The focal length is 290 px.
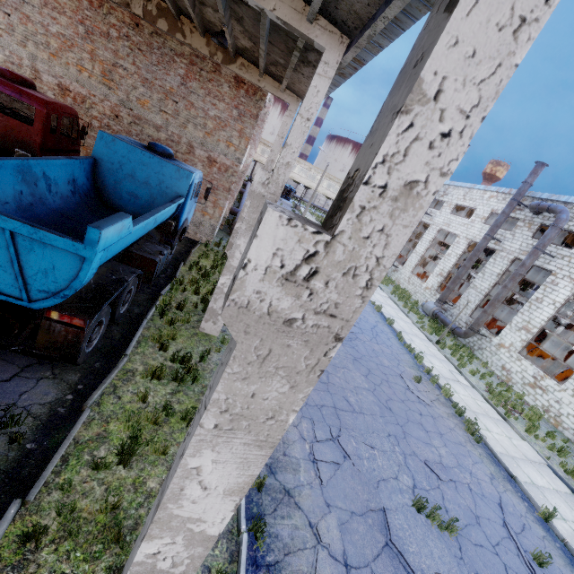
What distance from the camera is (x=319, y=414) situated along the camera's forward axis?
7668 mm

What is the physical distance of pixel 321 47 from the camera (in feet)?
20.1

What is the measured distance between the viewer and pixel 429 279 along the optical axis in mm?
26953

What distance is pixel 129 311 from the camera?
788 centimetres

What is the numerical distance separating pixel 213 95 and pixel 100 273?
10.3 meters

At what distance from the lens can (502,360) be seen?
18.2 metres

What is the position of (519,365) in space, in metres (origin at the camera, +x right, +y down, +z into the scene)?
(14.00, 4.72, 17.27)

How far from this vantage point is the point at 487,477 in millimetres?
8531

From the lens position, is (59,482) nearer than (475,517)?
Yes

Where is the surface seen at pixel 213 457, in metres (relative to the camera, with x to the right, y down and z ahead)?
(-0.54, 1.26, 2.11)

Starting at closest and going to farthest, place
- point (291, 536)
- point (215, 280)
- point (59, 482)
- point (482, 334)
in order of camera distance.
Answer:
point (59, 482), point (291, 536), point (215, 280), point (482, 334)

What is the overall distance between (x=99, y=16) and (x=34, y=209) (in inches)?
406

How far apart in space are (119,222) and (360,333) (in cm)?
1179

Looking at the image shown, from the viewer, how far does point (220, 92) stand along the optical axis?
41.3 feet

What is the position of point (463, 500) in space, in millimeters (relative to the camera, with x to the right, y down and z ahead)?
(4471, 5404, 7281)

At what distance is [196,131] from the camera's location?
13.1 meters

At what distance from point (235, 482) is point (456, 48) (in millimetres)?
2975

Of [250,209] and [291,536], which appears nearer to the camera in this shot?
[291,536]

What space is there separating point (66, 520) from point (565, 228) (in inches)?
997

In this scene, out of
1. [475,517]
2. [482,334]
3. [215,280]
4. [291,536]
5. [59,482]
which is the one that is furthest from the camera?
[482,334]

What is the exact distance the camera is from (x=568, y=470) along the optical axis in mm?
10820

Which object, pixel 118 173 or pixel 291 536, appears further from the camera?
pixel 118 173

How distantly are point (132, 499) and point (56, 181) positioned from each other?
7.19m
